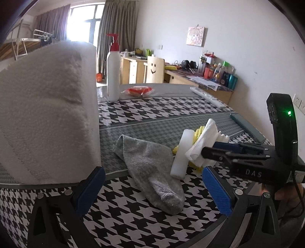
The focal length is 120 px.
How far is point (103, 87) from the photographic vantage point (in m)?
0.408

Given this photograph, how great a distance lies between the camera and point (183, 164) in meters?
0.165

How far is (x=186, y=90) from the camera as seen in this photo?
1.647ft

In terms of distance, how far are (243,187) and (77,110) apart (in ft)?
0.859

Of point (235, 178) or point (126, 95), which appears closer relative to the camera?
point (235, 178)

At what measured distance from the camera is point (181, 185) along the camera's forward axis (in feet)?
0.491

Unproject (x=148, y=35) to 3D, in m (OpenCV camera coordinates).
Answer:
(-0.118, -2.273, 2.055)

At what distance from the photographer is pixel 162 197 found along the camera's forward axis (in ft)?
0.380

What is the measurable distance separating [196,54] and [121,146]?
62.01 inches

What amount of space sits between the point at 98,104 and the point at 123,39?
11.957ft

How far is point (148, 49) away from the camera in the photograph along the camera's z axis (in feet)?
7.105

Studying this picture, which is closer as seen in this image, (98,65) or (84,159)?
(84,159)

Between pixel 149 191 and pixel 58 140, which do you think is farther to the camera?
pixel 149 191

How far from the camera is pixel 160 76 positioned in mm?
1031

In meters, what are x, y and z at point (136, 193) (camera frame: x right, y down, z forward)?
(-0.021, 0.078, 0.138)

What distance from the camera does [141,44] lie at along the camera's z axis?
8.070ft

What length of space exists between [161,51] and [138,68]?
71.8 cm
